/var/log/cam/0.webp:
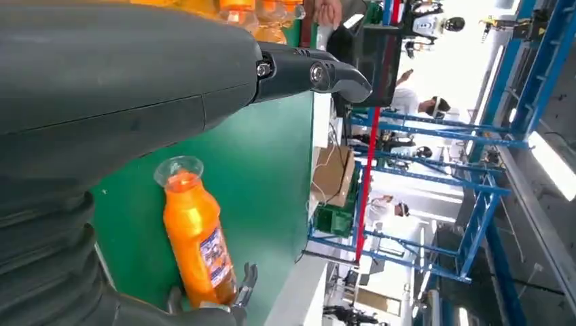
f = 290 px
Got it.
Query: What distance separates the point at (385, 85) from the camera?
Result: 1804 mm
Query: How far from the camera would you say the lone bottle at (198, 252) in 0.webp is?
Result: 412 mm
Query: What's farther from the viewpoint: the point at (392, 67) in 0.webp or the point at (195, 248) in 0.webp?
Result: the point at (392, 67) in 0.webp
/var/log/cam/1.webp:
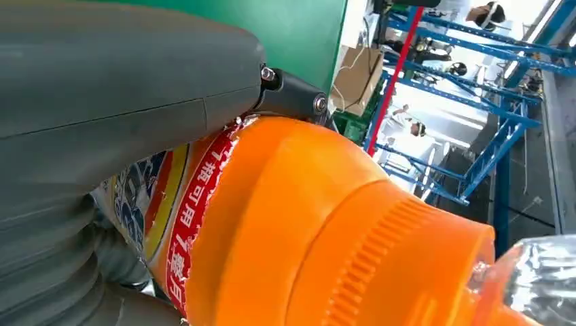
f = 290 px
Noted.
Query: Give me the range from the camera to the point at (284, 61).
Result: 680 mm
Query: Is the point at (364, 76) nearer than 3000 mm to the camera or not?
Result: yes
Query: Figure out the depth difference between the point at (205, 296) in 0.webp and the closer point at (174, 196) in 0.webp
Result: 62 mm
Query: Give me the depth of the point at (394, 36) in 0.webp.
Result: 1688 mm
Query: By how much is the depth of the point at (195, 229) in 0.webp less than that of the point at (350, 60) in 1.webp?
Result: 669 mm
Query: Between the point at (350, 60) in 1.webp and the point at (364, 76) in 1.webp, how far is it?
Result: 81 mm
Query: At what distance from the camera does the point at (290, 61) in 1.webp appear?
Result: 711 mm
